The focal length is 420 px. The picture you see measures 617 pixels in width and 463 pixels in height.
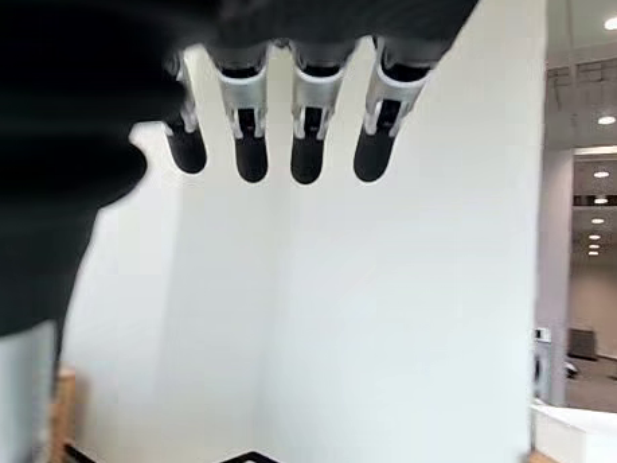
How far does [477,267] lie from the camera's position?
1.561 m

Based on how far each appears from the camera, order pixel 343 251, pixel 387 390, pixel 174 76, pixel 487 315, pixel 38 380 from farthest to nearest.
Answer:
pixel 343 251 → pixel 387 390 → pixel 487 315 → pixel 38 380 → pixel 174 76

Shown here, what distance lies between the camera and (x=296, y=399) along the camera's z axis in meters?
2.002

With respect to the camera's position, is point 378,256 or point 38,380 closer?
point 38,380

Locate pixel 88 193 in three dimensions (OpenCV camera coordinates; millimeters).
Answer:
(-35, -6, 64)

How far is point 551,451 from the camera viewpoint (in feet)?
4.142

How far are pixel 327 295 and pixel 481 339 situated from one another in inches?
26.58

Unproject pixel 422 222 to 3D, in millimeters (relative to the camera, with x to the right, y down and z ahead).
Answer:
(444, -34, 1716)

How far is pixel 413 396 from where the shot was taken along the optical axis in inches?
64.64

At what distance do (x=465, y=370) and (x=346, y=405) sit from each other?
546mm

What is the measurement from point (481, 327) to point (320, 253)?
2.497 feet

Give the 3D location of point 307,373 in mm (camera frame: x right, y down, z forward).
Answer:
(-9, 660, 1983)

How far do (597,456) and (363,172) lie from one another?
4.276ft

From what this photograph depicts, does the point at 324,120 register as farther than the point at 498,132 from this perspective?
No

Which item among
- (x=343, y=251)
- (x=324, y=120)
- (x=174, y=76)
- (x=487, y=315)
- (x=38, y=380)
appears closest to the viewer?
(x=174, y=76)

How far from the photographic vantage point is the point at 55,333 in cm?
8.6

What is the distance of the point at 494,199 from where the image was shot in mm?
1559

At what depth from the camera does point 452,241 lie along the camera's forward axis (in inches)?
64.30

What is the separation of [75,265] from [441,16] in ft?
0.257

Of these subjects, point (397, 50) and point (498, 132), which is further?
point (498, 132)

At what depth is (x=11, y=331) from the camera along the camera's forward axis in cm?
7.5

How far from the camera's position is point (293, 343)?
2.056m

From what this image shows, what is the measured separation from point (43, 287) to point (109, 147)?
3.1 centimetres
